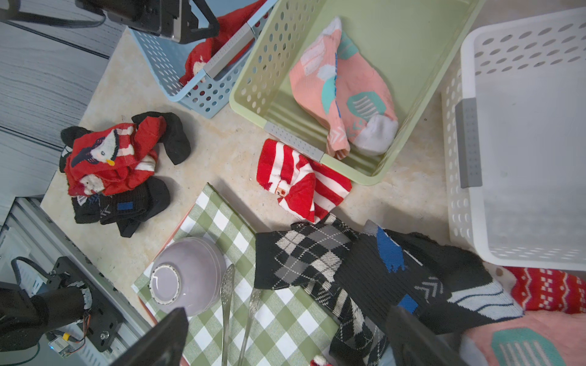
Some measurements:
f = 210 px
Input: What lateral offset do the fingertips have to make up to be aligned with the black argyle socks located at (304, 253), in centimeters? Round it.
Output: Just about 2 centimeters right.
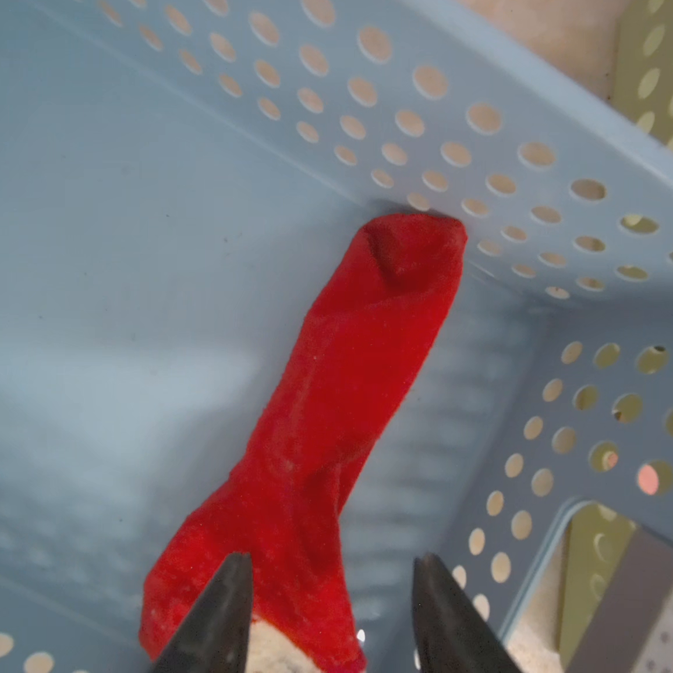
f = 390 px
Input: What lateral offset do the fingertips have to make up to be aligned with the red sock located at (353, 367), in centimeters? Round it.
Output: Just about 1 centimeter right.
